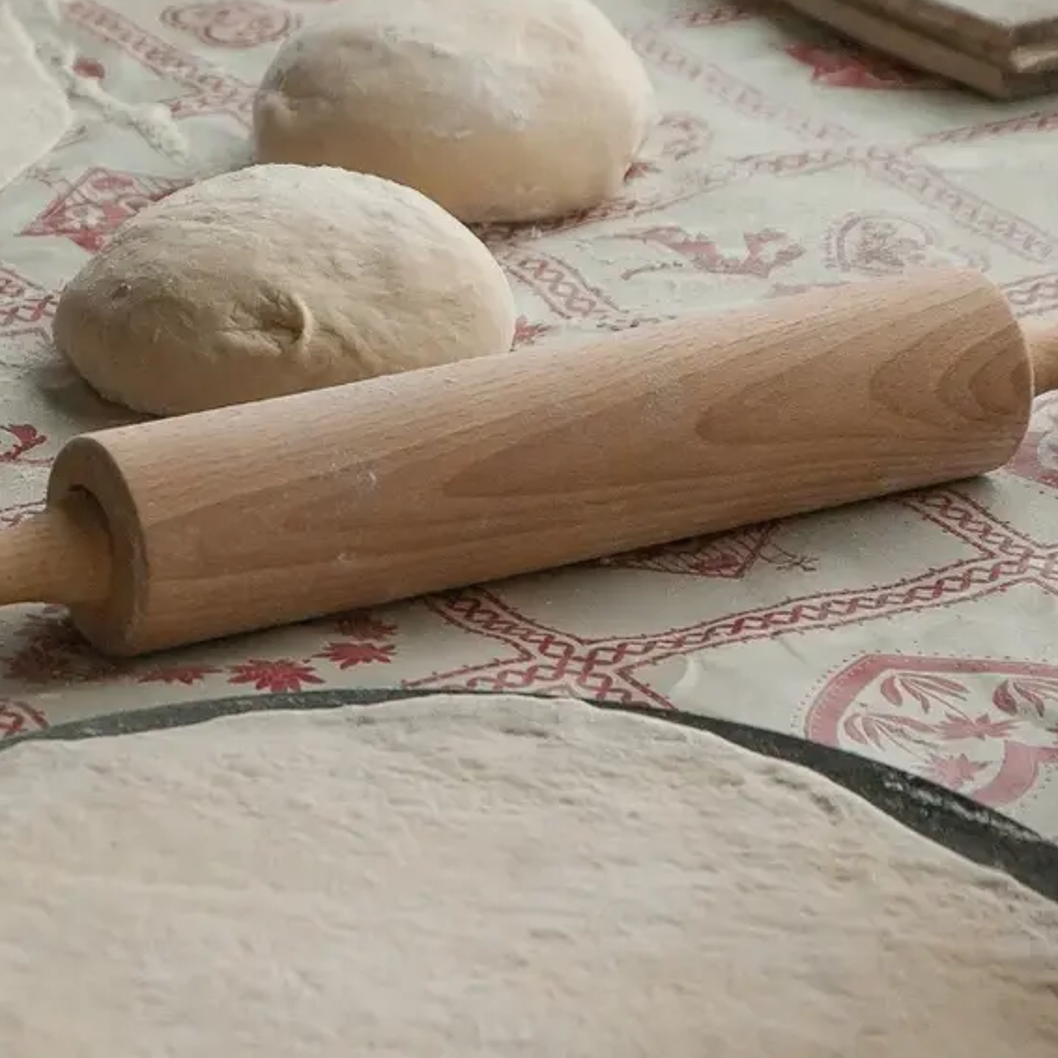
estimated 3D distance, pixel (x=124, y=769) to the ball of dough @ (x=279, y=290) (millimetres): 208
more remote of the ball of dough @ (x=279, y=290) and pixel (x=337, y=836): ball of dough @ (x=279, y=290)
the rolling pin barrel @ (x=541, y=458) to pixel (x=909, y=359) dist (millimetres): 107
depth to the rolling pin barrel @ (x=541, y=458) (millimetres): 933
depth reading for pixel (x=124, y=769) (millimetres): 849
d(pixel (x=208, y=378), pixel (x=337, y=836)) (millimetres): 218
